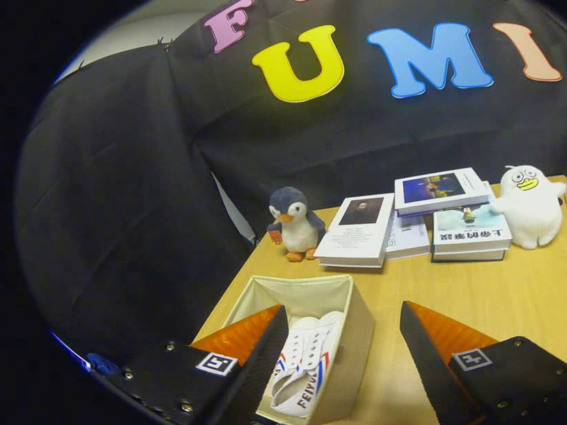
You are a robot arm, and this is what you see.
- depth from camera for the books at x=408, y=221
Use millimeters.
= 503
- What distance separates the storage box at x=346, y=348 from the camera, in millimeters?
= 228
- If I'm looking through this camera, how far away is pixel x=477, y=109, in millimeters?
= 436
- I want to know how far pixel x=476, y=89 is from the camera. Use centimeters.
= 39.7
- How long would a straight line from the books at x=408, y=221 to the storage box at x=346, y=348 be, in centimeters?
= 40.5
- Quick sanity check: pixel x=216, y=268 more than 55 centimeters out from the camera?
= yes
